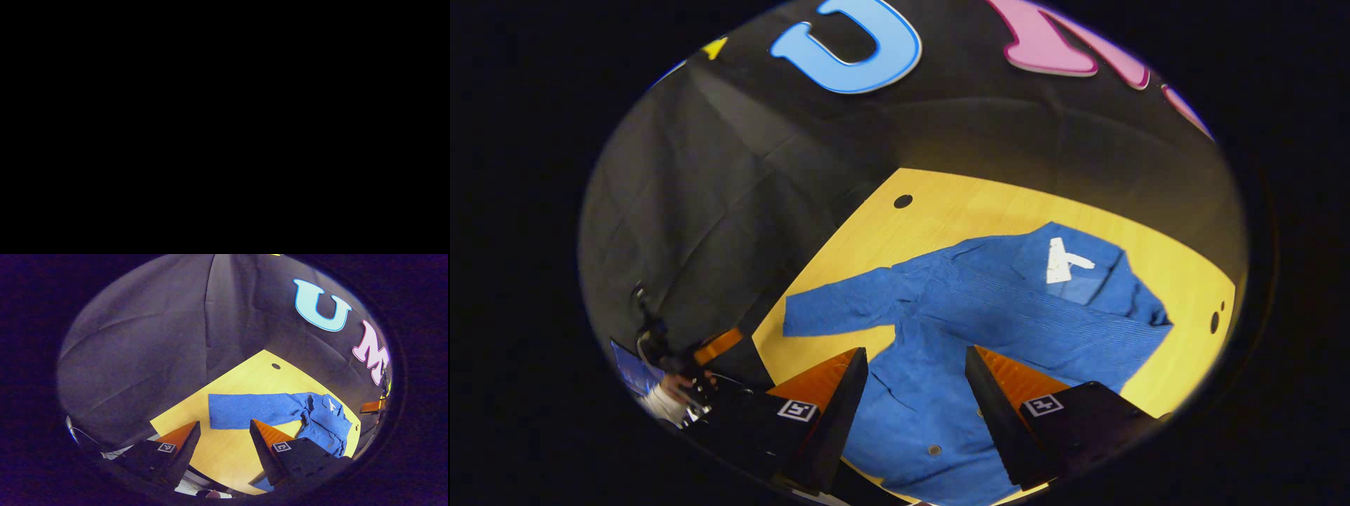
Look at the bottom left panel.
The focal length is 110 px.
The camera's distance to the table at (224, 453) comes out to 24 cm.
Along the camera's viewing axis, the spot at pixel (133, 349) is 35 cm out.
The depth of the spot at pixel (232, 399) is 37 cm.
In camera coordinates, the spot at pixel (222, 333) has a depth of 63 cm.
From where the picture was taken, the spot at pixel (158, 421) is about 27 cm away.
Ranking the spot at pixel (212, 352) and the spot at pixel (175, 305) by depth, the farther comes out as the spot at pixel (212, 352).
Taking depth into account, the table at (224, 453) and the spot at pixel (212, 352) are 63 cm apart.
